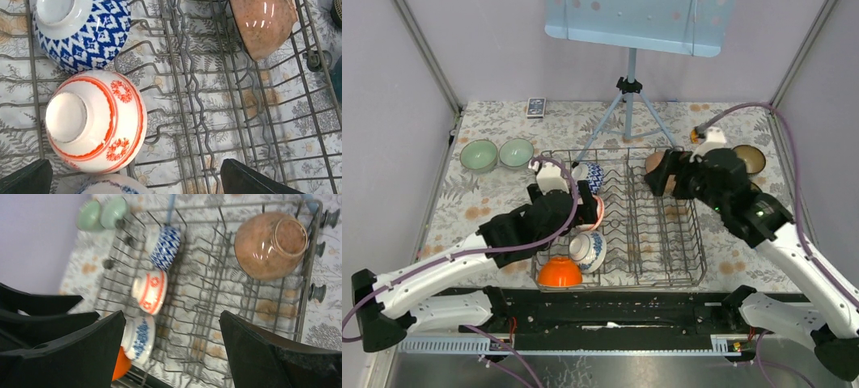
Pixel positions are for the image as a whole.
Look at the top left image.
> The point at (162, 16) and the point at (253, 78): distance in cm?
16.6
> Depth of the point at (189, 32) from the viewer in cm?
44.9
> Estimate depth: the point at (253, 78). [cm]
46.2
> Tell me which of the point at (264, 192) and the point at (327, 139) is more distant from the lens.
point at (327, 139)
